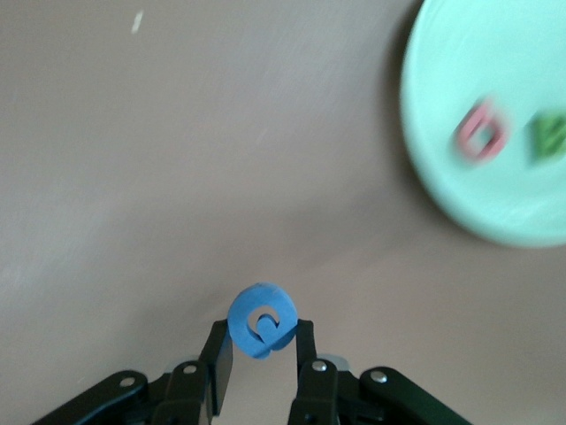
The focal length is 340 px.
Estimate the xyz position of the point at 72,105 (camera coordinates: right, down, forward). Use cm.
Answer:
(-12.8, -6.5, 20.5)

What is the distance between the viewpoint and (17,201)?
0.21 m

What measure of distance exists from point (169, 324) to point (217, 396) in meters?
0.12

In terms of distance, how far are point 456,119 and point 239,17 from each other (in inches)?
5.99

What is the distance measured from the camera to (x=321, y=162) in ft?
0.74

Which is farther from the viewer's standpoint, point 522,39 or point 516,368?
point 516,368

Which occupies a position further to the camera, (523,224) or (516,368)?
(516,368)

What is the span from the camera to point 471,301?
0.25m

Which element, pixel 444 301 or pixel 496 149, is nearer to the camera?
pixel 496 149

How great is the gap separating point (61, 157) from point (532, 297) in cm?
34.3

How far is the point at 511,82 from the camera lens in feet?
0.73

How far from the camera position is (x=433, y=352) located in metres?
0.26

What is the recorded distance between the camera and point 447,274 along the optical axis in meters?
0.25

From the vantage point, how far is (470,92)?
221 millimetres

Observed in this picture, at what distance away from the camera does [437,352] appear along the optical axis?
25.6cm

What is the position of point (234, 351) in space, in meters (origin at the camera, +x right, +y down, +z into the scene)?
(-0.036, 0.098, 0.242)

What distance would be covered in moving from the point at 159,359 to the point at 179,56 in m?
0.20

